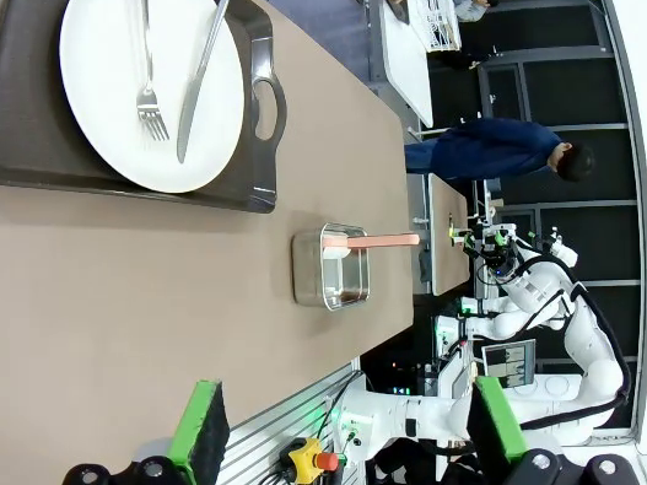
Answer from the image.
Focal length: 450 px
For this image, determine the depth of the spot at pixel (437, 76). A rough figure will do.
4681 mm.
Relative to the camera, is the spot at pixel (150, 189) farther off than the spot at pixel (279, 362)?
No.
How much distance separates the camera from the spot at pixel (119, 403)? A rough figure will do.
356 mm.
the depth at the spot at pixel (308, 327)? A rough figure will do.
686 mm.
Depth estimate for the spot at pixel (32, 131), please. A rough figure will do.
290 mm.
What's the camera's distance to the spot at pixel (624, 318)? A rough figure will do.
3745 mm.
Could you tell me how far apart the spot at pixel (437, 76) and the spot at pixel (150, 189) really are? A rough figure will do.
4869 mm.
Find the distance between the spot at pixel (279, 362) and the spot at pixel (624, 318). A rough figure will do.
4450 mm.
